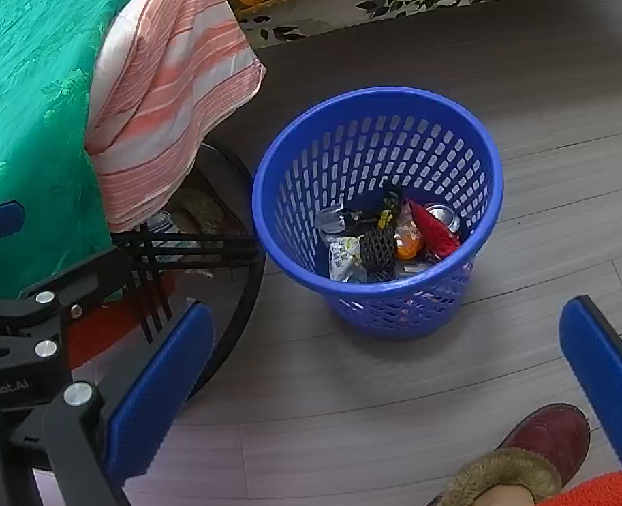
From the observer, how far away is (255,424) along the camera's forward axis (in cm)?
58.3

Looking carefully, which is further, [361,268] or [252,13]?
[252,13]

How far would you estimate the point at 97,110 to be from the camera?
0.881 feet

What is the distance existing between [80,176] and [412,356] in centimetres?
47.0

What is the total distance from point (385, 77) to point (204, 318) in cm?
81.8

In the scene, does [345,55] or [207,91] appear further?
[345,55]

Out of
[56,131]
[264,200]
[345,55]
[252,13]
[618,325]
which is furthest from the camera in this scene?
[345,55]

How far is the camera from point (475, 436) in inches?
19.22

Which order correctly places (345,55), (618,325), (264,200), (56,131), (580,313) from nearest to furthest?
(580,313) < (56,131) < (264,200) < (618,325) < (345,55)

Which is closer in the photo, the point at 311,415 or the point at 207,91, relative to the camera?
the point at 207,91

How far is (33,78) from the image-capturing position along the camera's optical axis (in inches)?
10.53

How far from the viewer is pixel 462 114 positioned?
1.319ft

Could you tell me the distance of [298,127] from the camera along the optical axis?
460 millimetres

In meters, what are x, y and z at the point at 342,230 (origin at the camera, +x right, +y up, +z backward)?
(0.042, 0.031, -0.564)

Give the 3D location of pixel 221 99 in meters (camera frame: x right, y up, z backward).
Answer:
(-0.129, 0.206, -0.546)

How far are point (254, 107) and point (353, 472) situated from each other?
73.1 centimetres

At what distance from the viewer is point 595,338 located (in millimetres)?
84

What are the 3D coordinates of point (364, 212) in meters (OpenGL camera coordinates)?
(0.077, 0.058, -0.593)

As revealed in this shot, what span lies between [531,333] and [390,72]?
1.971 feet

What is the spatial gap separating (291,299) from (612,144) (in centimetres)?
62.7

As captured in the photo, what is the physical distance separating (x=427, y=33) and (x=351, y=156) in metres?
0.536

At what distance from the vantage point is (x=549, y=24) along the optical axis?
767 mm

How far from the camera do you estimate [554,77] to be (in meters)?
0.696
